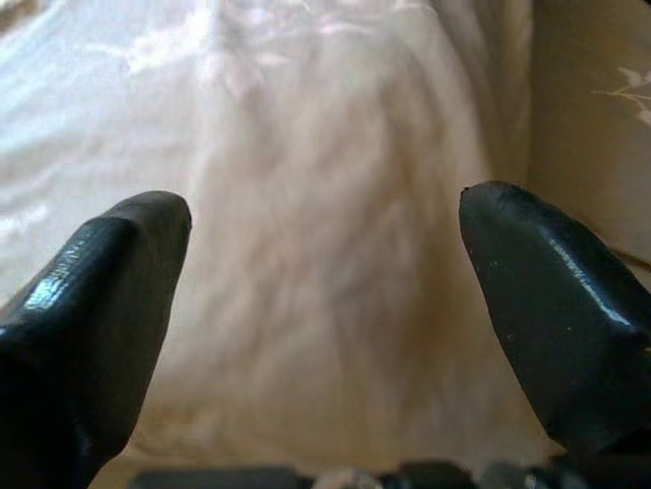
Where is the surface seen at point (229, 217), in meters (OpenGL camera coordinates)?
(-0.036, 0.009, -0.158)

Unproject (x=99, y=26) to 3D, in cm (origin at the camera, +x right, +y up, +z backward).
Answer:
(-14.6, 14.1, -26.9)

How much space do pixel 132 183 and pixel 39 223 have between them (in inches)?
1.90

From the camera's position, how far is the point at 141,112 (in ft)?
0.67

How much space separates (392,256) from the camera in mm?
145

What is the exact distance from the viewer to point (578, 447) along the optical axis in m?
0.07

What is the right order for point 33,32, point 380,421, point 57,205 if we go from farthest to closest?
point 33,32 > point 57,205 > point 380,421

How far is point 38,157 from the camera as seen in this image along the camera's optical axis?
210 millimetres

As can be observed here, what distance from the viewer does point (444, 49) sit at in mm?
177

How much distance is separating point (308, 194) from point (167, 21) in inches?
6.75

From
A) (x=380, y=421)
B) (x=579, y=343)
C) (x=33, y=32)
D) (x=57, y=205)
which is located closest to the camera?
(x=579, y=343)

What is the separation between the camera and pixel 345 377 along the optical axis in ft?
0.45

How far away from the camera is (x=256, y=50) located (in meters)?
0.20

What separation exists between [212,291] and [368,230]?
6.0 centimetres

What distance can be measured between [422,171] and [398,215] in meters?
0.02

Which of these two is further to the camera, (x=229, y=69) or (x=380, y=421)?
(x=229, y=69)

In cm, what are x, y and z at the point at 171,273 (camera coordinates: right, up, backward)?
(-3.4, -0.8, -9.2)

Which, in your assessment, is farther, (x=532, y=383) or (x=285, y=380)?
(x=285, y=380)

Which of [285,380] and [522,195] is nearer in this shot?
[522,195]

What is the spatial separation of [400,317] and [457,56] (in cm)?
11.7

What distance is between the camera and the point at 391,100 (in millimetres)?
167

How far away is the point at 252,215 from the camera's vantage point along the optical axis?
0.16 m

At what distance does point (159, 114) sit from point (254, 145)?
0.06 meters
